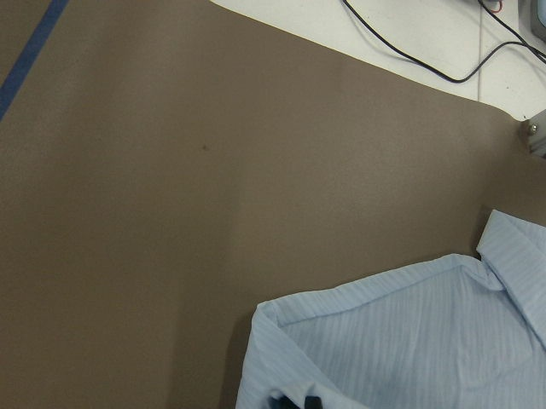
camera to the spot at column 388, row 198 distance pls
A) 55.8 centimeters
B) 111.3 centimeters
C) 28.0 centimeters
C) 28.0 centimeters
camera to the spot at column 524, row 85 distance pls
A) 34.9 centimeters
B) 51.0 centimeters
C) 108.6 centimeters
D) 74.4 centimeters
B) 51.0 centimeters
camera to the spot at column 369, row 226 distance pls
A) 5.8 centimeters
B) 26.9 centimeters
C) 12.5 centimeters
B) 26.9 centimeters
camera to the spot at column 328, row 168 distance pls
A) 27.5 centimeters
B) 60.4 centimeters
A) 27.5 centimeters
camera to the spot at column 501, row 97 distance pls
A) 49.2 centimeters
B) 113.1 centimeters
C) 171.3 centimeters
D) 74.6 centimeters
A) 49.2 centimeters
